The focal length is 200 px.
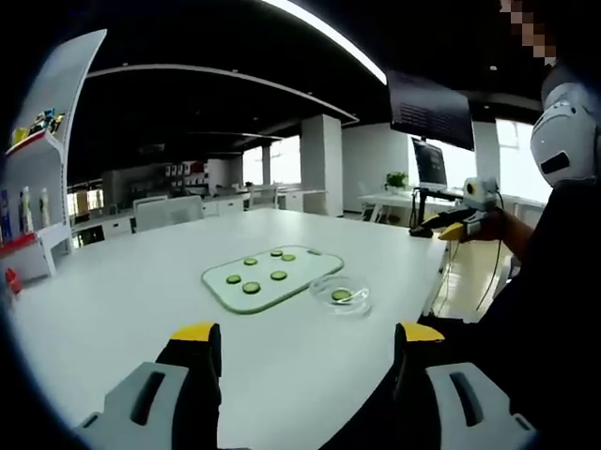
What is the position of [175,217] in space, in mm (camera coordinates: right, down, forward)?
(-803, -64, 1023)

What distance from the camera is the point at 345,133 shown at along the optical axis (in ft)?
16.902

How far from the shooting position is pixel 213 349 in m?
0.076

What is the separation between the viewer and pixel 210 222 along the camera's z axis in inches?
38.49

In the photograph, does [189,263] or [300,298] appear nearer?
[300,298]

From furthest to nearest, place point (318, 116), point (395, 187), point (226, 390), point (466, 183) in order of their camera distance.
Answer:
1. point (318, 116)
2. point (395, 187)
3. point (466, 183)
4. point (226, 390)

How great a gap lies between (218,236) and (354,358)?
0.653 meters

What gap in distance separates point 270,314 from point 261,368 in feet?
0.339

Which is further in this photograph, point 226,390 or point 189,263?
point 189,263

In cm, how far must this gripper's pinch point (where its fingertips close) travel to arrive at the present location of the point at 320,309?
17.8

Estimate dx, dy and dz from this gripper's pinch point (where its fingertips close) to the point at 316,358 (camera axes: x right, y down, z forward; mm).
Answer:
(14, 97, 66)

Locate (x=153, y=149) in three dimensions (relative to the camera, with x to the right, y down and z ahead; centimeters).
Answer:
(-438.1, -226.2, 409.5)

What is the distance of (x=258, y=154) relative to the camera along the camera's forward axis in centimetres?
590.7

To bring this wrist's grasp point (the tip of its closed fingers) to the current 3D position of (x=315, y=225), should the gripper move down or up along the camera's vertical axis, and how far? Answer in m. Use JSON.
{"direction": "up", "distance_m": 0.063}

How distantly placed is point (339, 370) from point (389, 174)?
3162 mm

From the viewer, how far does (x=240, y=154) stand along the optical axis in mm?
5933

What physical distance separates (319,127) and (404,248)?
432.8cm

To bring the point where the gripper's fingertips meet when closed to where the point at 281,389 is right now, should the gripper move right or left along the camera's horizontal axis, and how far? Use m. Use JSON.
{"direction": "left", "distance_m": 0.022}

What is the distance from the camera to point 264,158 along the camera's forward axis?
232.77 inches

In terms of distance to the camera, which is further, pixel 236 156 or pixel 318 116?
pixel 236 156

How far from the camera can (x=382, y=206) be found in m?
2.445

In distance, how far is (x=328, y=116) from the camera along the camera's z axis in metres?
4.150

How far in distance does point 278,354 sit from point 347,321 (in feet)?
0.360

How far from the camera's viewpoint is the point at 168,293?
30.1cm

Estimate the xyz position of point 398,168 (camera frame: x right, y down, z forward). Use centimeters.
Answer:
(225.7, -147.9, 435.8)

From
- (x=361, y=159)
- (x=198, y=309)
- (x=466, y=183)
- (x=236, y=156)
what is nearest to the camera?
(x=198, y=309)

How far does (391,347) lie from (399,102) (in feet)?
3.061
